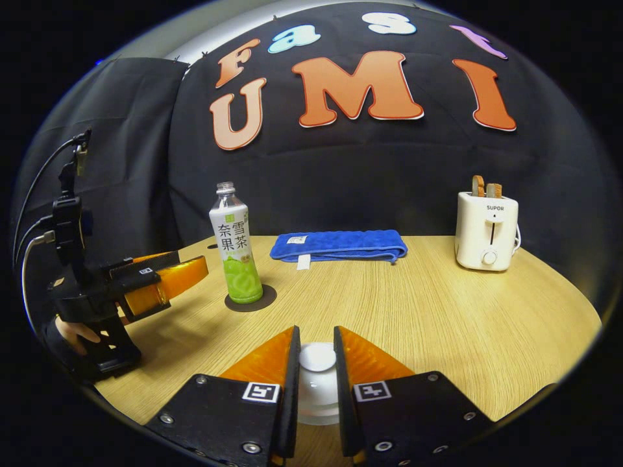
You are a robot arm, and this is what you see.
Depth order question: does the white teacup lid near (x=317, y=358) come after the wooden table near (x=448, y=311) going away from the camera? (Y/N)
N
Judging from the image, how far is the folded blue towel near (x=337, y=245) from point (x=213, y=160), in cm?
69.7
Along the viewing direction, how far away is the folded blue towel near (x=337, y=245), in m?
0.557
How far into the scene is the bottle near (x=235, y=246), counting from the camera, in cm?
30.9
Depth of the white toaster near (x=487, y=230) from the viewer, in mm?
298
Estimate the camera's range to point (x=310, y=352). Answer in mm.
114
